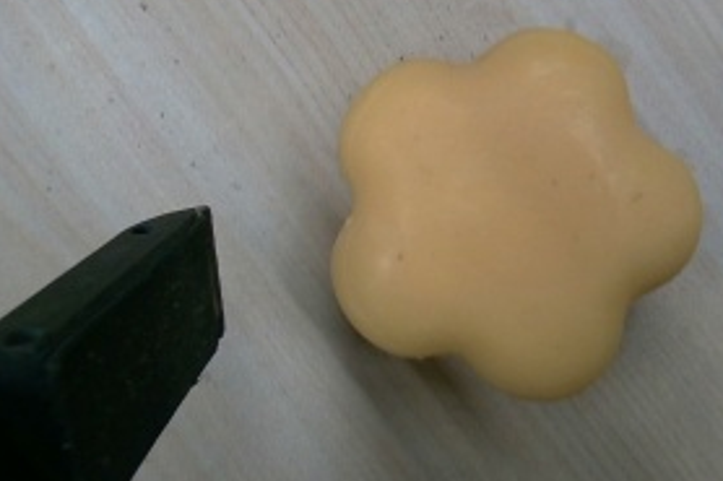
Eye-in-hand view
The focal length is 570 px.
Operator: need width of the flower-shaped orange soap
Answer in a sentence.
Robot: The real-world width of the flower-shaped orange soap is close to 59 millimetres.
